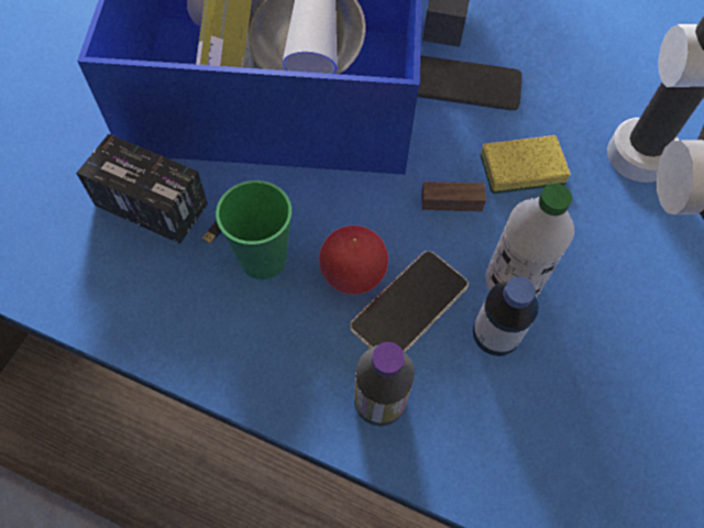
Camera distance of the bottle @ [506, 316]? -> 27.7 inches, roughly.
The point at [587, 130] vs the phone @ [409, 303], which is nearer the lens? -> The phone @ [409, 303], I think.
Give the depth of the block @ [453, 196] relative to the camera. -> 33.6 inches, roughly.
Distance of the point at [468, 512] from the lens? -> I'd estimate 27.6 inches.
What's the depth to the point at [130, 139]? -> 34.3 inches or so.
